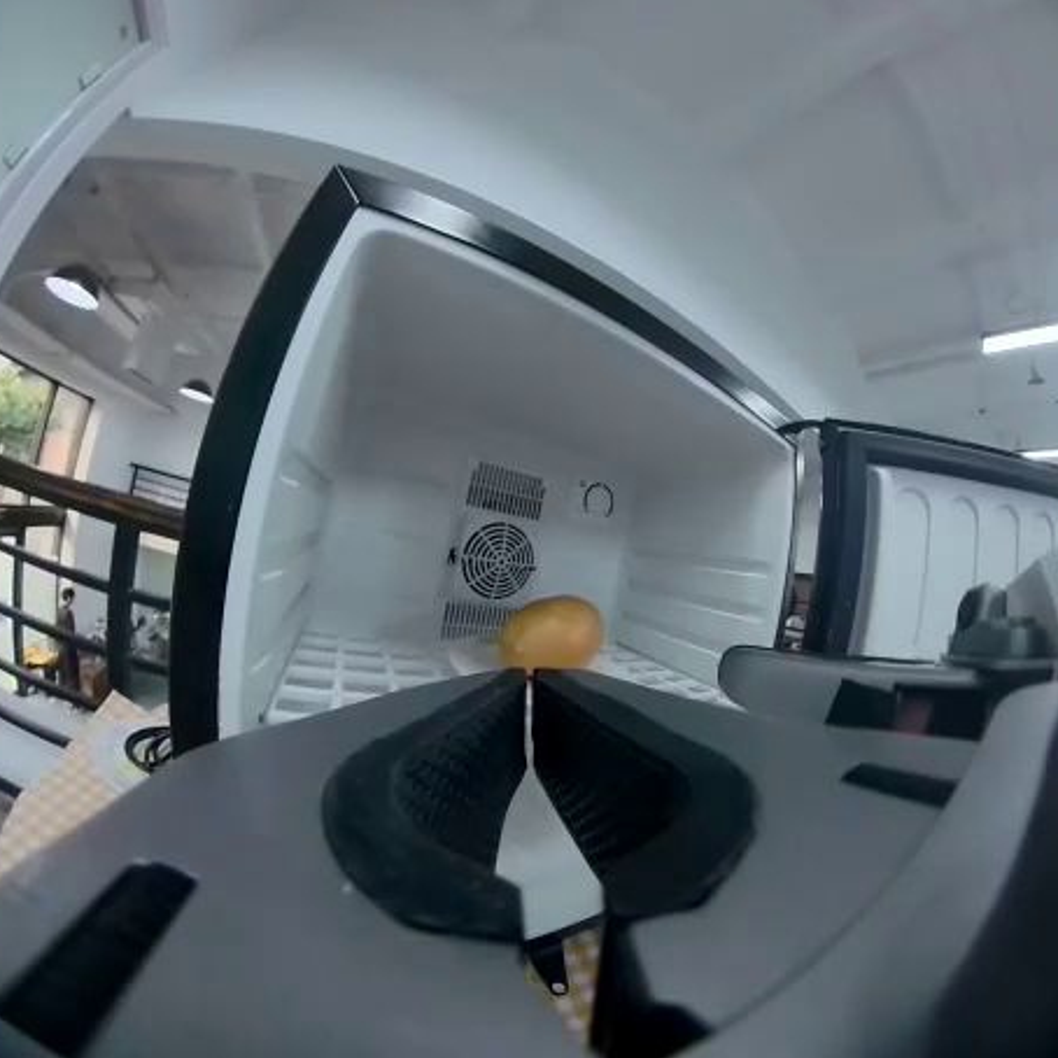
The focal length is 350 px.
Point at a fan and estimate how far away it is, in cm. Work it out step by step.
Location: (497, 553)
Edge pixels: (463, 577), (531, 543)
Size in the image = √((531 − 463)² + (577 − 543)²) = 76 px
True size ≈ 8.5 cm
Distance = focal length × true size ÷ size in the image = 350 × 8.5 ÷ 76 = 39.1 cm
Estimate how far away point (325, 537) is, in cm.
29.7
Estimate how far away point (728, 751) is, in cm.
5.6
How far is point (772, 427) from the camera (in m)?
0.27
